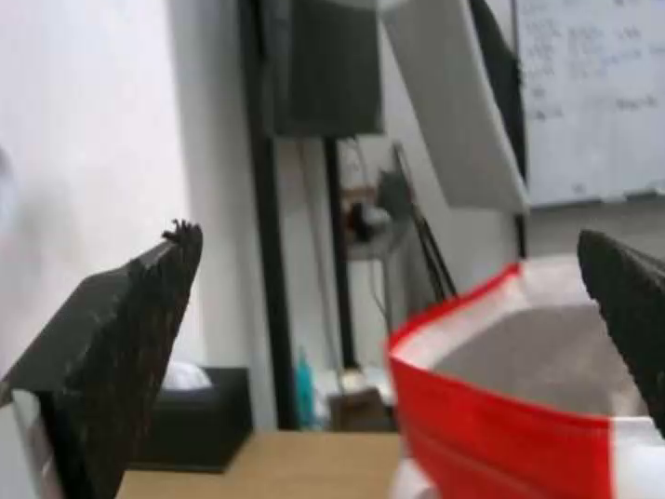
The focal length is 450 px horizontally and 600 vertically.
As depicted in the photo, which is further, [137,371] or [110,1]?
[110,1]

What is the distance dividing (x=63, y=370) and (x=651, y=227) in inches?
120.17

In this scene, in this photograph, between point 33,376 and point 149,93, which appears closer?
point 33,376

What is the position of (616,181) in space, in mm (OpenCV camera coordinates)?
(1542, -278, 2368)

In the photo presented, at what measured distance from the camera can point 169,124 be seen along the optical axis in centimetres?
83.8

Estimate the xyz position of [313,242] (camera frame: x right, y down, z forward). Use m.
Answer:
(-0.053, -0.016, 1.373)

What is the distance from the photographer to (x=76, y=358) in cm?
7.9

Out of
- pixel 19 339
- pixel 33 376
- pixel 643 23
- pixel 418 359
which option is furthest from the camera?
pixel 643 23

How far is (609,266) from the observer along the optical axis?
10.7 cm

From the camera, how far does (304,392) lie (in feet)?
3.710

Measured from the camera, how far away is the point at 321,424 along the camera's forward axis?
112.5 centimetres

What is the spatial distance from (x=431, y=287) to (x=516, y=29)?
124.7 cm

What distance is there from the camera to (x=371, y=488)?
66.9 centimetres

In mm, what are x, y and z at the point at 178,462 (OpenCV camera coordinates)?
(-254, 264, 767)

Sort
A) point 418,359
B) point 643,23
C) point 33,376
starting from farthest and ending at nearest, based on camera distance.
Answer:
point 643,23
point 418,359
point 33,376

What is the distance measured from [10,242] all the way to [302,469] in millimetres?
719

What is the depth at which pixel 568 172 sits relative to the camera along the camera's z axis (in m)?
2.447

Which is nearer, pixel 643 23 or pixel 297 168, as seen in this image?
pixel 297 168

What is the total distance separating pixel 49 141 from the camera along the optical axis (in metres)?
0.914

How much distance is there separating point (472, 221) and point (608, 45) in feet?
3.358

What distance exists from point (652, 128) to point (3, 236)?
2778 mm

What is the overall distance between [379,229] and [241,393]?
1492 mm

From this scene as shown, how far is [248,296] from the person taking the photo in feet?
3.413
